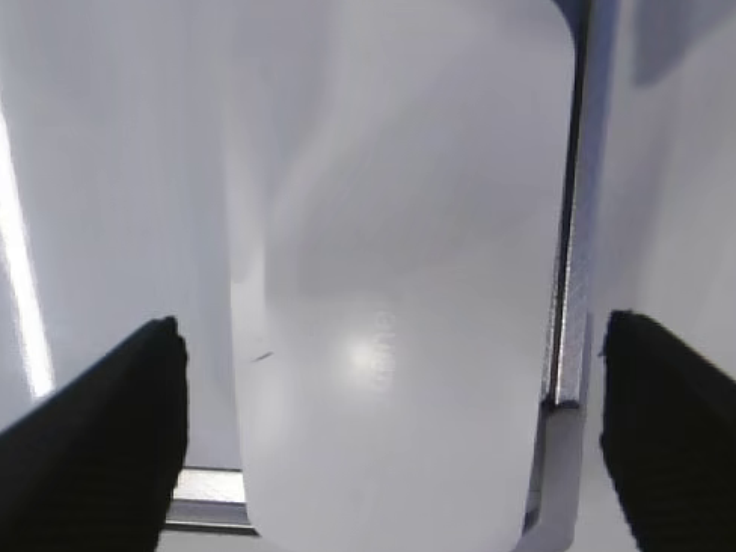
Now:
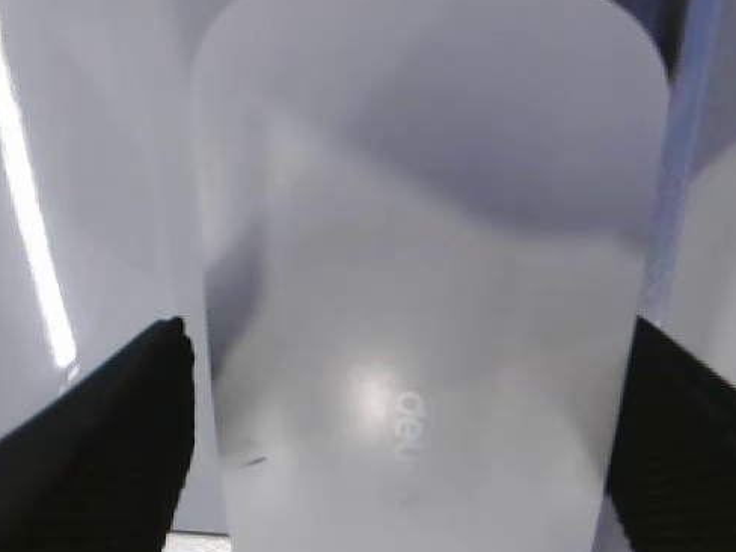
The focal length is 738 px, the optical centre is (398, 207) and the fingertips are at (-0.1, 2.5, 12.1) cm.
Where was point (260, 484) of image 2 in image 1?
[267, 381]
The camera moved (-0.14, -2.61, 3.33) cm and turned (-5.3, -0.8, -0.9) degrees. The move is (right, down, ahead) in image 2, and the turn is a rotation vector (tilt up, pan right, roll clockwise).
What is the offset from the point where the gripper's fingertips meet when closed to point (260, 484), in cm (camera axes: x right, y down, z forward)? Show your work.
In image 1: (267, 381)
Lens distortion: small
Without the rotation = (267, 381) rotated by (5.3, 0.8, 0.9) degrees = (278, 308)
Parallax in y = 308 − 484 = -176 px
Pixels from centre = 308 − 207 = 101 px
Depth = (focal length × move down − pixels from centre × move ahead) / parallax = (738 × (-2.61) − 101 × 3.33) / (-176) = (-1926.18 − 336.33) / (-176) = -2262.51 / (-176) = 12.9 cm
Right of the camera = (x − centre x) × depth / focal length = (260 − 398) × 12.9 / 738 = -2.4 cm
Down from the camera = (y − centre y) × depth / focal length = (484 − 207) × 12.9 / 738 = 4.8 cm
Offset = (right, down, depth) − fingertips = (-2.4, 4.8, 12.9) − (-0.1, 2.5, 12.1) = (-2.3, 2.3, 0.8) cm
Between the fingers? no
